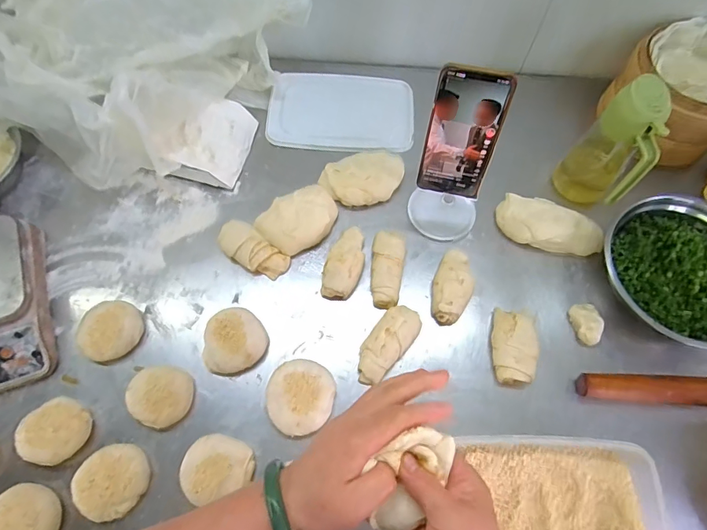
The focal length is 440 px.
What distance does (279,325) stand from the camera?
0.56 meters

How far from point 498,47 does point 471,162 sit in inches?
11.93

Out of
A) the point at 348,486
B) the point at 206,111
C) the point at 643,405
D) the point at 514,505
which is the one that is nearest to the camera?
the point at 348,486

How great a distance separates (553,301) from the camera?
0.59m

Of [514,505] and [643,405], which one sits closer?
[514,505]

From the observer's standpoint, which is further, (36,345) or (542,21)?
(542,21)

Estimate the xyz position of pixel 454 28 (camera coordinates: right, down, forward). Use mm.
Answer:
(157, -369, 684)

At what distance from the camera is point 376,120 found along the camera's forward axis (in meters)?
0.71

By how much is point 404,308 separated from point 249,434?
0.779 feet

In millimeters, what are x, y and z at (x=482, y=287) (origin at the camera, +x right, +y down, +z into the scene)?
(175, 31, 595)

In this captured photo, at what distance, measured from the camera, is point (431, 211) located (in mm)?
632

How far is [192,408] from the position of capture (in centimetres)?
52.3

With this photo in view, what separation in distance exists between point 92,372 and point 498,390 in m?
0.50

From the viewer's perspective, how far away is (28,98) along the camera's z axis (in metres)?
0.58

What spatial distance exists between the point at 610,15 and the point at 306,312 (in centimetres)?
61.7

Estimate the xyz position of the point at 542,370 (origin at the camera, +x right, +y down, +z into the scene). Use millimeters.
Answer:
(234, 130, 543)

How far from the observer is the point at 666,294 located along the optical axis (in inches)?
22.01

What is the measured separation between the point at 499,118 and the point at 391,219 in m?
0.21

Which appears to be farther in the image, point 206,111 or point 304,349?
point 206,111

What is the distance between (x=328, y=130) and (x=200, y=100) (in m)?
0.19

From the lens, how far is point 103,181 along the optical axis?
599mm

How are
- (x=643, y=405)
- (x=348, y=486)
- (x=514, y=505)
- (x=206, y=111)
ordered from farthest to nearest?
(x=206, y=111) → (x=643, y=405) → (x=514, y=505) → (x=348, y=486)

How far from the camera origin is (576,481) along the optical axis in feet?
1.50
